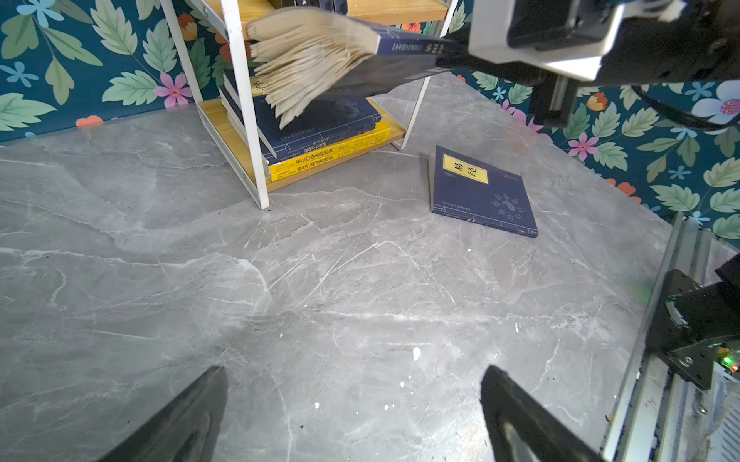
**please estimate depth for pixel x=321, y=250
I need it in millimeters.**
346 mm

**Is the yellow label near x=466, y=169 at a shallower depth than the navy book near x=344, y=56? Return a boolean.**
false

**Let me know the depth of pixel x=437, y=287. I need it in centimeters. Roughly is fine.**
35 cm

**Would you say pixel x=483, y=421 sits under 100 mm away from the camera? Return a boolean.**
false

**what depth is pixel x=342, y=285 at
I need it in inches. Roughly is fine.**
13 in

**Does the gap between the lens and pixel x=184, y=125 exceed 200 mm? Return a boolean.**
true

